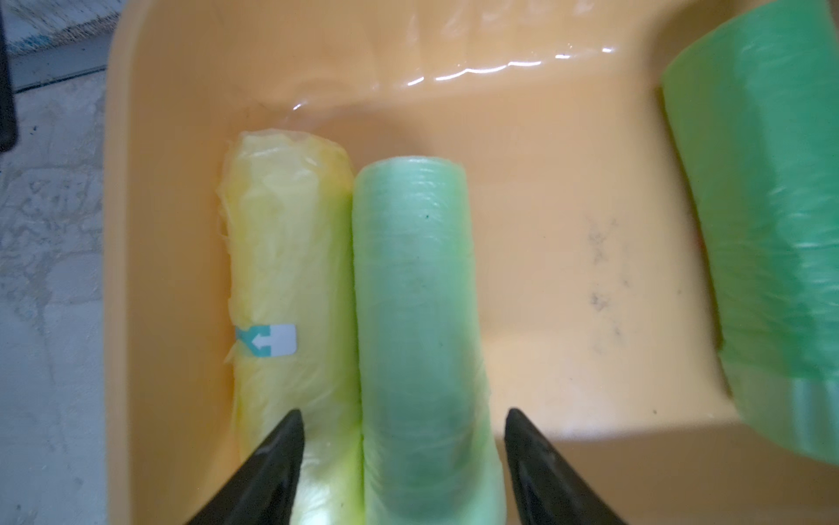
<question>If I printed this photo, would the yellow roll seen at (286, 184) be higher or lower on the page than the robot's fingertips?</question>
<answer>Higher.</answer>
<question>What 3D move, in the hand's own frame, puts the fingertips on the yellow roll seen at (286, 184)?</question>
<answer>Left: 1.6 inches / up: 2.4 inches / forward: 1.5 inches.</answer>
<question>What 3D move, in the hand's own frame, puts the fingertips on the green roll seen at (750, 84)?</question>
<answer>Right: 4.7 inches / up: 3.6 inches / forward: 2.1 inches.</answer>
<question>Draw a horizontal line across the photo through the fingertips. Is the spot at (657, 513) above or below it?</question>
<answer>Below.</answer>
